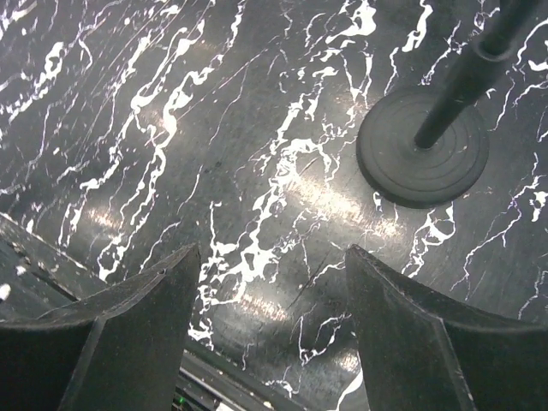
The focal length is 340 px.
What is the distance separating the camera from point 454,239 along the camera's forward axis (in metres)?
0.286

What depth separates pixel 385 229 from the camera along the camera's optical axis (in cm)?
29.7

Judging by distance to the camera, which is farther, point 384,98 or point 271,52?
point 271,52

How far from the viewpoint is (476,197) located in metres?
0.288

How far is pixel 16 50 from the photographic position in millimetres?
397

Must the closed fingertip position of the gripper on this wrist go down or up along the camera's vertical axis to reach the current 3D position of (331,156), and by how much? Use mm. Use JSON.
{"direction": "up", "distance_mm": 69}

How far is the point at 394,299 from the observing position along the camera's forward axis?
0.288 ft

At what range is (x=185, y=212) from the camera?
0.332 metres

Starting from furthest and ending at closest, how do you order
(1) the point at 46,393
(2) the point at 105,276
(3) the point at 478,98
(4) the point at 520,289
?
(2) the point at 105,276 → (4) the point at 520,289 → (3) the point at 478,98 → (1) the point at 46,393

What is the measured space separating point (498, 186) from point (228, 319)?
0.267m

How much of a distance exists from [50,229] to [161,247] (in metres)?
0.132

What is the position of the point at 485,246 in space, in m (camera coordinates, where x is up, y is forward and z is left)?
(-0.032, 0.282, -0.178)

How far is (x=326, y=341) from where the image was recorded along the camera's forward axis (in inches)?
11.52

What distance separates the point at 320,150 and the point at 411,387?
10.20 inches

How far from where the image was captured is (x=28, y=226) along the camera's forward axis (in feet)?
1.184

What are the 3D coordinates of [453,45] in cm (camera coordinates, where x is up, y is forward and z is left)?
(15.2, 31.0, -16.7)

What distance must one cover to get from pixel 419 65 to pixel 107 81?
1.073ft

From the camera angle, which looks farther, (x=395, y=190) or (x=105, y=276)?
(x=105, y=276)

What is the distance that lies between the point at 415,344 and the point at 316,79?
0.979 ft

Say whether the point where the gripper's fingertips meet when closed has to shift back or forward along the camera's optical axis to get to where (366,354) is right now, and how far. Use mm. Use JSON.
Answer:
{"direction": "back", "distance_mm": 34}

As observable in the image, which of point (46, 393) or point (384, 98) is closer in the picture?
point (46, 393)

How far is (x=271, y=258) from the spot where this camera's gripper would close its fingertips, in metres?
0.164

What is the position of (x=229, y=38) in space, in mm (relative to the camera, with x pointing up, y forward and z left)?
(179, 351, 48)

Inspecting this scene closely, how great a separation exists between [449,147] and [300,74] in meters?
0.155

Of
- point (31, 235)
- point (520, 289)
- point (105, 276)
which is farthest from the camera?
point (31, 235)

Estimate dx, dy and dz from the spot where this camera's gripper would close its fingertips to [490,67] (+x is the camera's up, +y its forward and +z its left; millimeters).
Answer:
(88, 10, -105)

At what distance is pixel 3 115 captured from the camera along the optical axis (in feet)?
1.270
